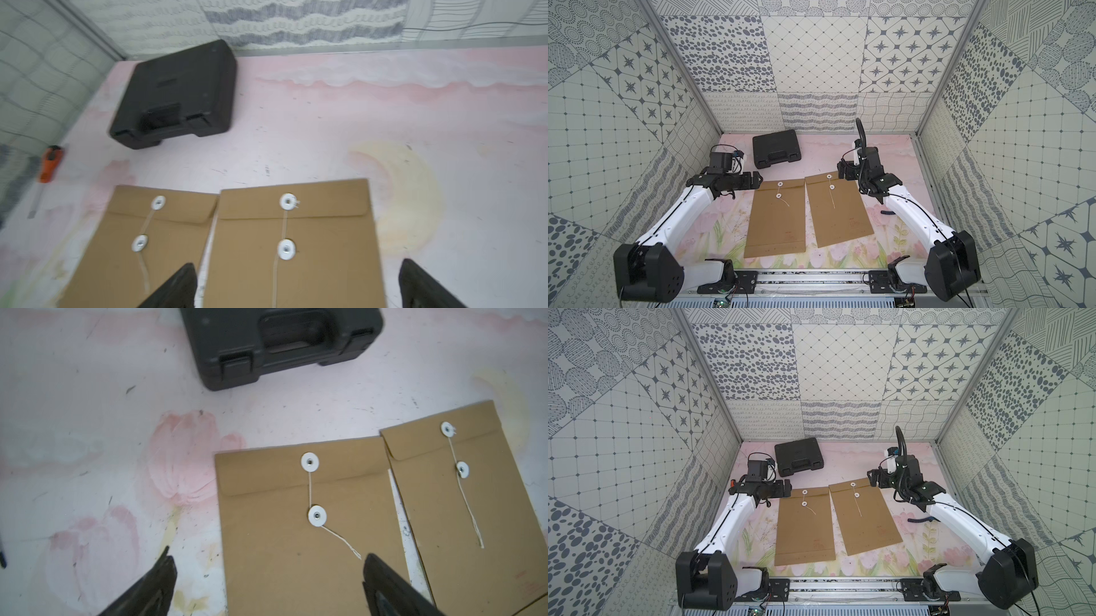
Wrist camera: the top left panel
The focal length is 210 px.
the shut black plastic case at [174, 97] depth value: 391 mm
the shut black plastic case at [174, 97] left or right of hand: left
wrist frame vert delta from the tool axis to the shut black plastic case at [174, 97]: 2 mm up
